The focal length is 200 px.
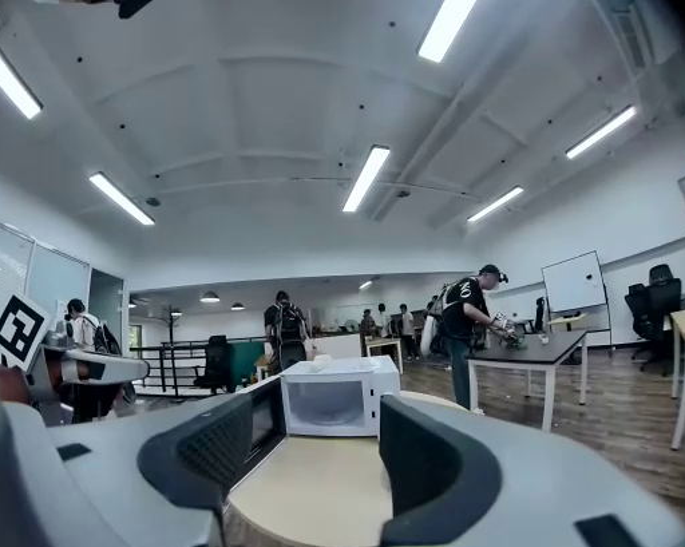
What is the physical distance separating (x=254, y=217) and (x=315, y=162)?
1706mm

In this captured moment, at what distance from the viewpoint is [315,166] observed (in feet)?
10.73

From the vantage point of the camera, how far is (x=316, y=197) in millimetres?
4003

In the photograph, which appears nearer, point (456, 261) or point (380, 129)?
point (380, 129)

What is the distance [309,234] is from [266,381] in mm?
3799

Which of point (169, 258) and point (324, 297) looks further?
point (324, 297)

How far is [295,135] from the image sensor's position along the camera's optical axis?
2.65 metres

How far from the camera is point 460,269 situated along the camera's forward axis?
197.20 inches

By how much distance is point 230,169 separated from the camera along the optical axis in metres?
2.92

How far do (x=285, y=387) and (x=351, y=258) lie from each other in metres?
3.71

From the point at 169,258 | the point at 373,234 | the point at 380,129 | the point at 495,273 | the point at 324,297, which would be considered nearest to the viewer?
the point at 495,273

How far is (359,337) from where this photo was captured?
149.53 inches

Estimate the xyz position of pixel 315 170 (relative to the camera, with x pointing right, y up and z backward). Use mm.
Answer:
(-439, 1800, -3350)

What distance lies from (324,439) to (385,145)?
11.756ft

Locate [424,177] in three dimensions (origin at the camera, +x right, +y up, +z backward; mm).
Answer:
(1537, 1786, -3565)

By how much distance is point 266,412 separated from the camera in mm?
548

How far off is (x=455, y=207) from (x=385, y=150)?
316.3 cm

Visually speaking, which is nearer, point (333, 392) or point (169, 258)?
point (333, 392)

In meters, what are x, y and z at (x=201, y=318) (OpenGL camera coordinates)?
(-3.784, -1.170, -4.551)

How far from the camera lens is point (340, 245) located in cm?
430.0

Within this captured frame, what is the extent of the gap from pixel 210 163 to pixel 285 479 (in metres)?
3.84

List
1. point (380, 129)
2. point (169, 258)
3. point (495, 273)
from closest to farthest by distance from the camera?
point (495, 273)
point (380, 129)
point (169, 258)

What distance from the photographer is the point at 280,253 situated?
3888 mm
